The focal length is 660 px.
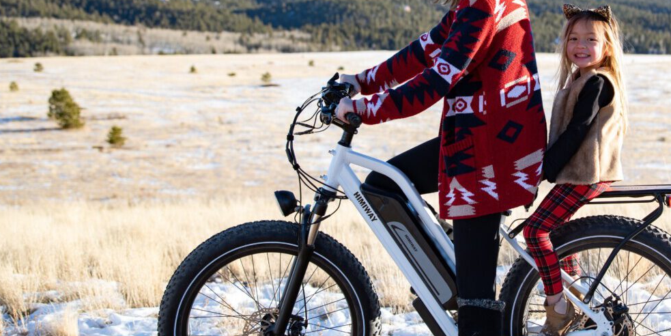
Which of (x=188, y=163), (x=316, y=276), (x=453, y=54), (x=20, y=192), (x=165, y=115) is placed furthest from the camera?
(x=165, y=115)

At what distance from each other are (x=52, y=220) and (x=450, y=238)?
8.07 metres

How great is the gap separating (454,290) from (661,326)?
1.82 m

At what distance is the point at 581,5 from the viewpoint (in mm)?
3191

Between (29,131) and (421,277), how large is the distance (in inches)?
1088

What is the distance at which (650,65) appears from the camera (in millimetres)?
50449

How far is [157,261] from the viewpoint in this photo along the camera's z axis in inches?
213

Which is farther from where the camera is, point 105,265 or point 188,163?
point 188,163

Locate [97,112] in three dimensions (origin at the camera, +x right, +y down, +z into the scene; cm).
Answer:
(-1135, -266, 3154)

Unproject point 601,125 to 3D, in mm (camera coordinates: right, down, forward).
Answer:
(1083, -174, 2658)

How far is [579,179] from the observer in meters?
2.67

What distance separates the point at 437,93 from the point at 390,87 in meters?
0.72

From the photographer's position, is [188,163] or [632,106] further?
[632,106]

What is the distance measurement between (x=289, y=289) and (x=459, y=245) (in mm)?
779

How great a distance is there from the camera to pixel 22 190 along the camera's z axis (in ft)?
59.5

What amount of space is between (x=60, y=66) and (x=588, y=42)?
2080 inches

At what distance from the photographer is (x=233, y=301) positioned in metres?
4.53

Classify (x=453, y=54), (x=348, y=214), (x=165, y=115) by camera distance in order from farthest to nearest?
(x=165, y=115) > (x=348, y=214) > (x=453, y=54)

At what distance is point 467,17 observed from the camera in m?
2.48

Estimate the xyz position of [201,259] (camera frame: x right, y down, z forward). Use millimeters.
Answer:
(-582, 395, 2841)

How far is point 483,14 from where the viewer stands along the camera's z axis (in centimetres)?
247

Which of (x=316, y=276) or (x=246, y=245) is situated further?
(x=316, y=276)

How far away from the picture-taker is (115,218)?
9228 mm
